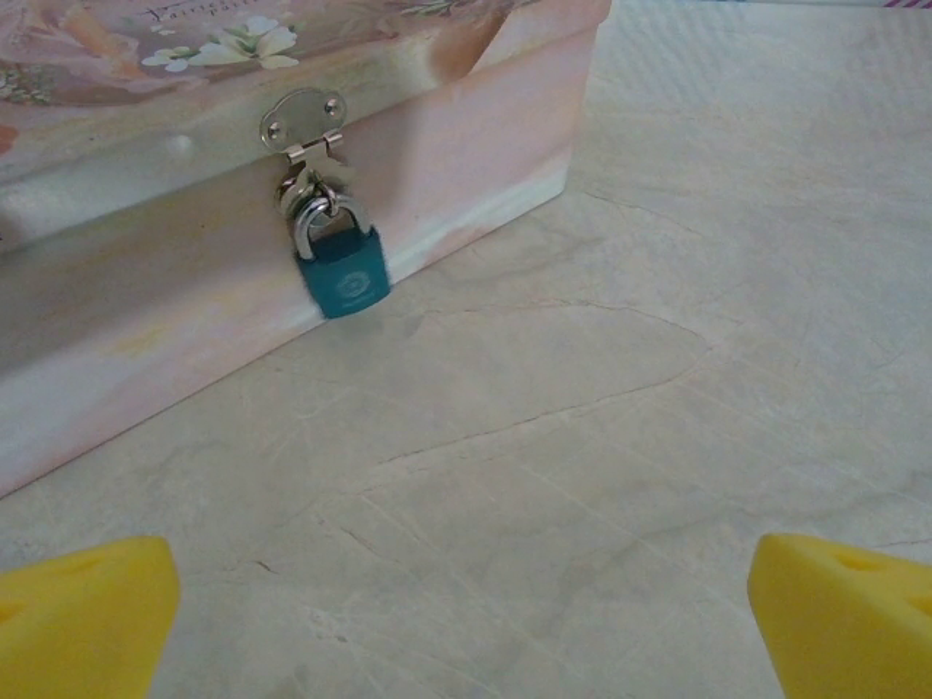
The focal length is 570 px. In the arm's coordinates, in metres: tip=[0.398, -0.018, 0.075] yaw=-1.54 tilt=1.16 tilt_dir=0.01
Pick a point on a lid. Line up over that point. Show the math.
Lid: pixel (137, 101)
Going straight down, the gripper lands at: (450, 650)
Error right in the image: about -0.071 m
Error up in the image: about 0.088 m
Image right, in the arm's axes = (cos(yaw), sin(yaw)) = (cos(-1.54), sin(-1.54)) = (0.031, -1.000)
Image up, in the arm's axes = (-sin(yaw), cos(yaw)) = (1.000, 0.031)
Move = error right * image right + error up * image up = -0.071 * (0.031, -1.000) + 0.088 * (1.000, 0.031) = (0.086, 0.074) m
Target = tip + move = (0.398, -0.018) + (0.086, 0.074) = (0.484, 0.056) m
Distance to move = sqrt(0.086^2 + 0.074^2) = 0.113 m
Lined up already (within 0.02 m)? 0.113 >= 0.02, so no
